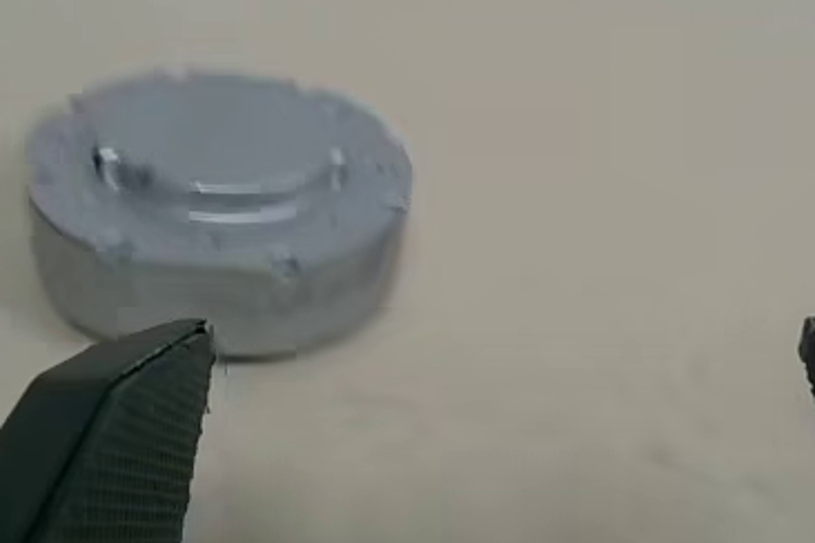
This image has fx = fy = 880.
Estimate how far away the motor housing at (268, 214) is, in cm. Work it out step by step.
Actual size ≈ 7.2 cm
Opposite edges: (30, 214), (408, 214)
Size in pixels = 408 - 30 = 378 px
Distance = focal length · actual size / size in pixels = 880 · 7.2 / 378 = 16.8 cm
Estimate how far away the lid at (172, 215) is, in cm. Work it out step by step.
Actual size ≈ 7.2 cm
Opposite edges: (30, 215), (408, 215)
Size in pixels = 408 - 30 = 378 px
Distance = focal length · actual size / size in pixels = 880 · 7.2 / 378 = 16.8 cm
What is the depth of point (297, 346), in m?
0.178
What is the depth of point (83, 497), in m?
0.065
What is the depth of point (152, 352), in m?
0.084
